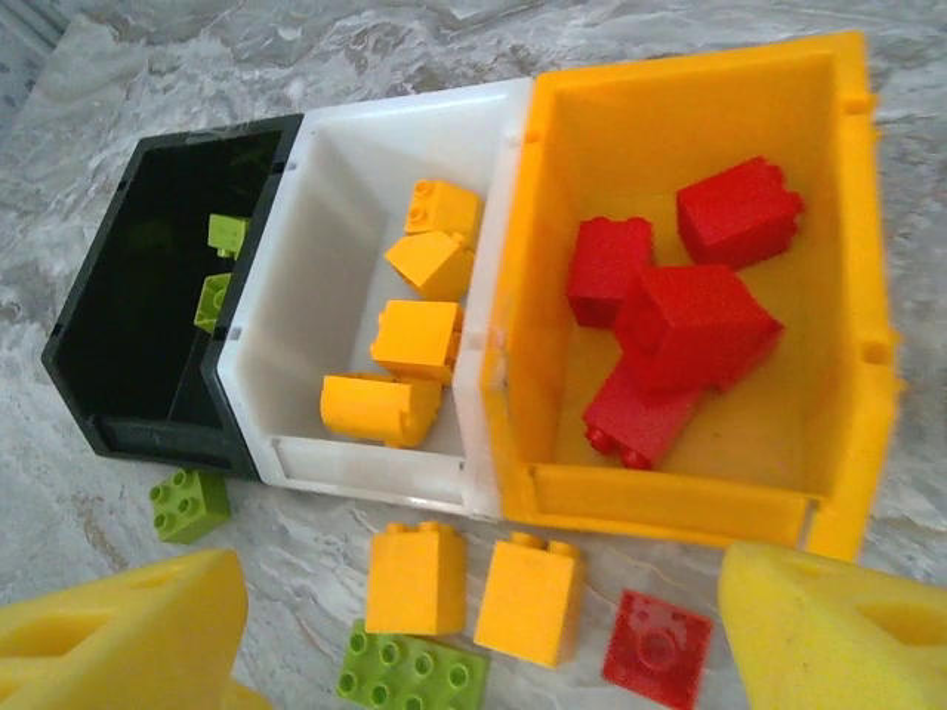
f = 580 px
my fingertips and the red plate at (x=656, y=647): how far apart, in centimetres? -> 14.1
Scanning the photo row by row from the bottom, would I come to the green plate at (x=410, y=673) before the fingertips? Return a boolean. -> true
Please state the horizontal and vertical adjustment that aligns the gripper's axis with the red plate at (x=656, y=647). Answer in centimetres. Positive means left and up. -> -6.3, -10.6
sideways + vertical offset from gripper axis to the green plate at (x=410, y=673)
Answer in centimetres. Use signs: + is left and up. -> 2.8, -15.0
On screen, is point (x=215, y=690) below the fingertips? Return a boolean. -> true
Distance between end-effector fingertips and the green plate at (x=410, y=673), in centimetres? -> 17.7
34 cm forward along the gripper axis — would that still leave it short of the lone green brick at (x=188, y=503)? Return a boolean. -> false
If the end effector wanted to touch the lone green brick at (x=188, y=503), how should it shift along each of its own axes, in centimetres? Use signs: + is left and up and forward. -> 15.0, -12.5, 16.9
